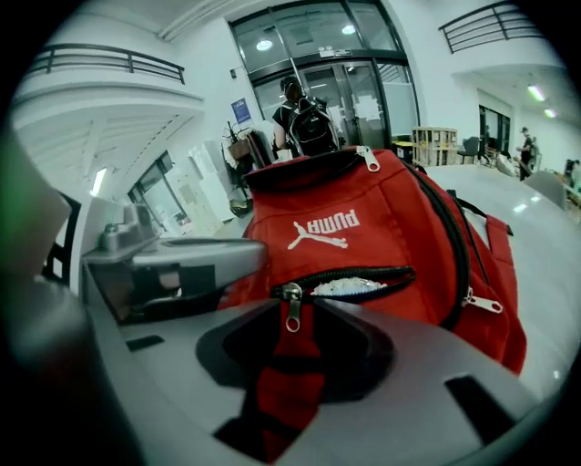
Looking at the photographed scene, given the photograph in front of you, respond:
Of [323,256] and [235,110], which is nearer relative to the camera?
[323,256]

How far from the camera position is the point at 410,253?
0.344 feet

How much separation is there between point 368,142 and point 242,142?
256.2 cm

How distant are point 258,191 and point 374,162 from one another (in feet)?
0.55

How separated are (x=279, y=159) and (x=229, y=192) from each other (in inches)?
50.83

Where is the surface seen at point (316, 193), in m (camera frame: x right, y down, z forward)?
(0.035, -0.053, 0.178)

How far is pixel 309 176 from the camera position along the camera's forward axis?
18.0cm

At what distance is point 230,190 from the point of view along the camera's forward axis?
262.6 cm

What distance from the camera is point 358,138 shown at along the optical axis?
94.54 inches

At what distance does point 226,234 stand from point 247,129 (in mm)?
1940

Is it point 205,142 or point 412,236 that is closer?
point 412,236

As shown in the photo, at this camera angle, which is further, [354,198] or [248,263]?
[354,198]

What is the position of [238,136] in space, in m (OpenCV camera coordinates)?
(-0.928, -1.682, 2.042)

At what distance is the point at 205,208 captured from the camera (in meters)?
2.75

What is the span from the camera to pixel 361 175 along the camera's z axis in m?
0.15

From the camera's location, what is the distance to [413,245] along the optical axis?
10.3 cm

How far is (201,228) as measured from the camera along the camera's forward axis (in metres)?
3.07

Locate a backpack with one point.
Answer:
[309, 119]
